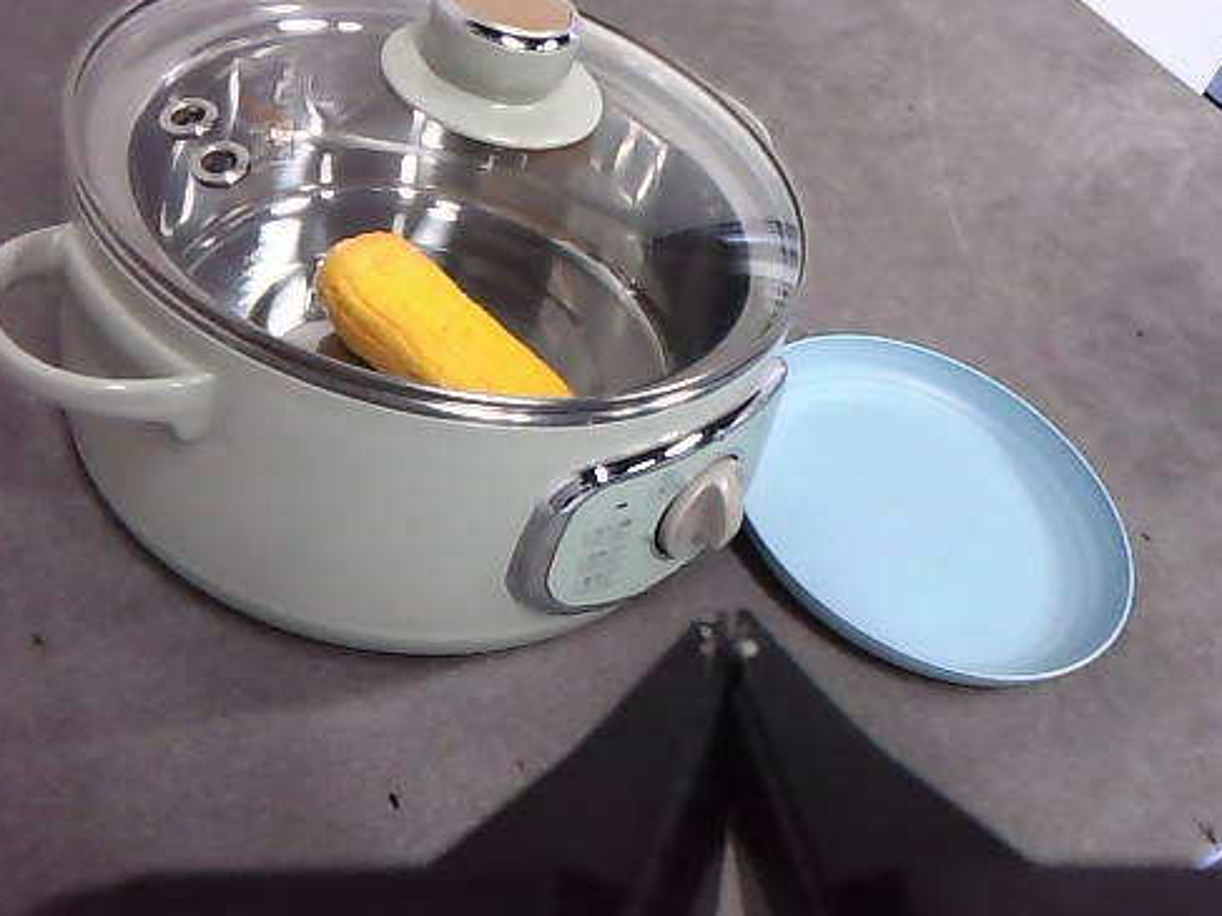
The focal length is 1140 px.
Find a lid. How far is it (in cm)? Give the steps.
Pixel: (274, 109)
Endpoints: (74, 168), (795, 211)
Apparent size = sqrt((795 - 74)**2 + (211 - 168)**2) = 722 px
Actual size ~ 23.9 cm
Distance = focal length * actual size / apparent size = 1140 * 23.9 / 722 = 37.7 cm
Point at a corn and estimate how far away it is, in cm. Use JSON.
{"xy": [397, 309], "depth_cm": 40.2}
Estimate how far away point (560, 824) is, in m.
0.084
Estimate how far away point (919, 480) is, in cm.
53.9
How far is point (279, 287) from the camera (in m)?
0.441
